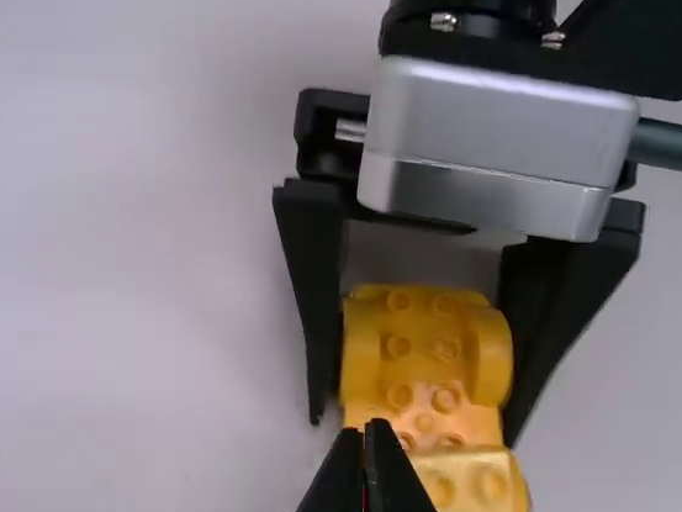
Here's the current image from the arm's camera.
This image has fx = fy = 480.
Question: which one closer to camera, the surface at <339, 310> or the surface at <284, 141>?
Answer: The surface at <339, 310>.

Question: which one closer to camera, the surface at <85, 421> or the surface at <138, 78>?
Answer: The surface at <85, 421>.

Question: which one closer to camera, the surface at <480, 74> or the surface at <69, 370>?
Answer: The surface at <480, 74>.

Question: Measure the surface at <69, 370> to the surface at <85, 421>, straight line. In mm, please.
Answer: 20 millimetres.

Question: Distance, the surface at <480, 74> to the surface at <284, 141>? In mm, please.
Answer: 164 millimetres.

Question: distance from camera to the surface at <395, 402>? In mm, please.
Answer: 152 millimetres.

Question: Say how far the surface at <395, 402> is from the surface at <339, 310>. In mm, please.
Answer: 35 millimetres.

